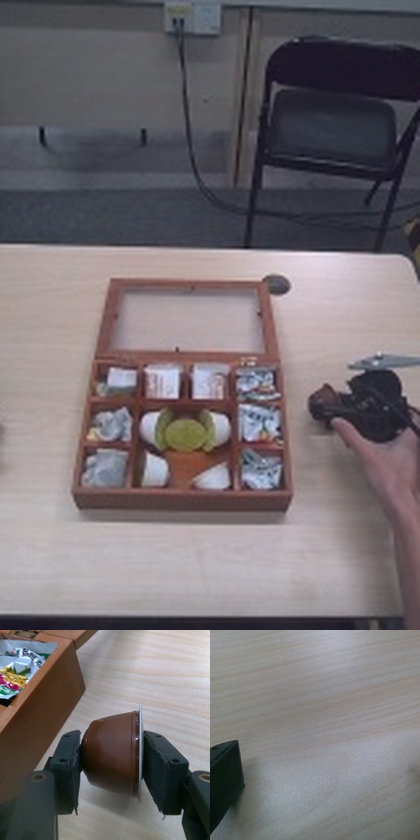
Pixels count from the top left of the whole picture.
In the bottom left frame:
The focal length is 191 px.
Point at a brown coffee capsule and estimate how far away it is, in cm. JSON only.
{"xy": [112, 757], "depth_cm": 8.5}
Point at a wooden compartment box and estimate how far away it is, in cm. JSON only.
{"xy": [27, 730], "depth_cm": 12.2}
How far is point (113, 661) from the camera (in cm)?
18.5
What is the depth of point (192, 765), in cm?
13.0
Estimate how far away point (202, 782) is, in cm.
6.4
